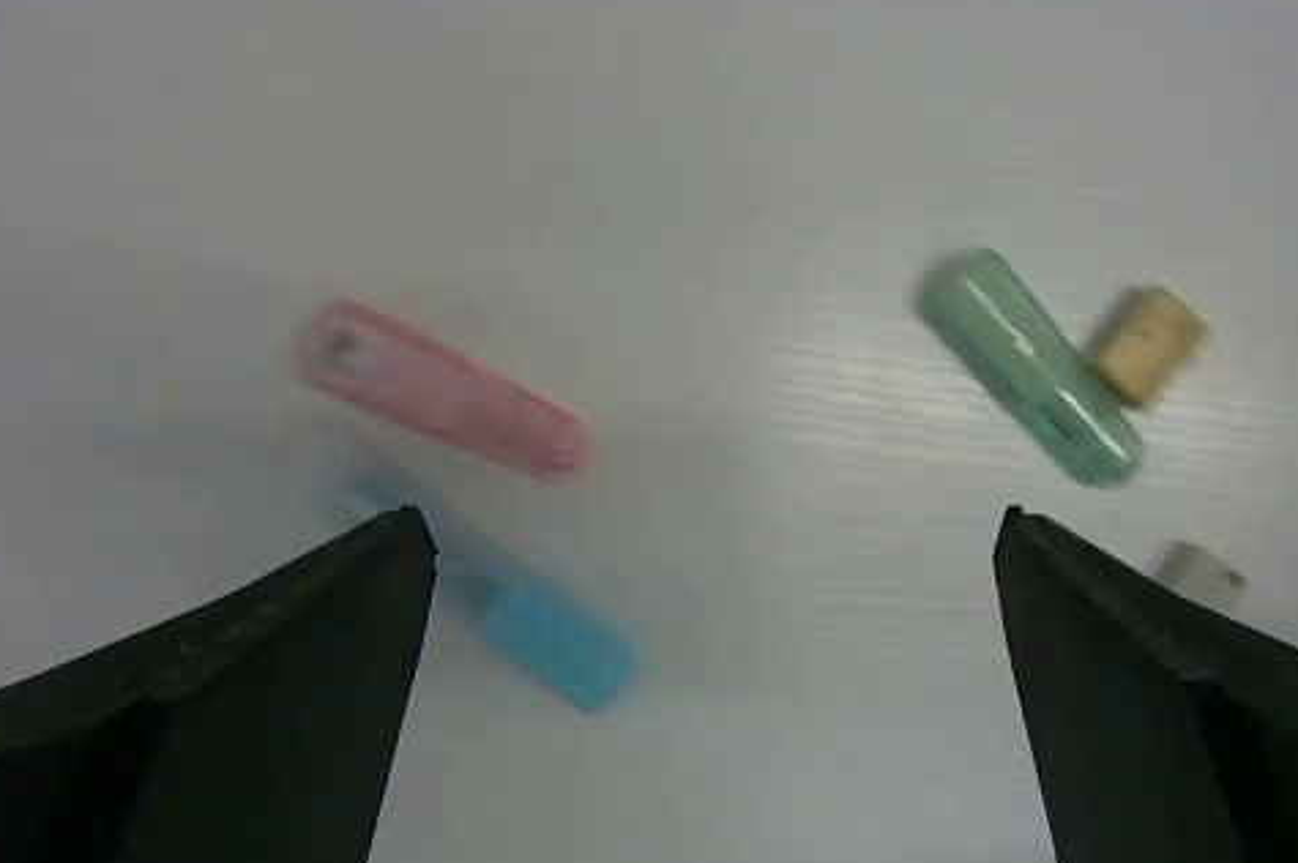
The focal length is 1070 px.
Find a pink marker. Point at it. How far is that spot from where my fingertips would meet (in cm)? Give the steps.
Where the fingertips would meet: pixel (710, 536), depth ≈ 14.9 cm
Pink marker: pixel (356, 353), depth ≈ 30.4 cm
Forward = object depth - fingertip depth = 30.4 - 14.9 = 15.5 cm
Right of the fingertips ≈ -10.8 cm
Down from the fingertips ≈ -3.2 cm
Distance = √(forward² + right² + down²) = √(15.5² + (-10.8)² + (-3.2)²) = 19.2 cm
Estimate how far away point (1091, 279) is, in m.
0.331
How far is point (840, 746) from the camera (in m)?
0.328
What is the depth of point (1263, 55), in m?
0.333
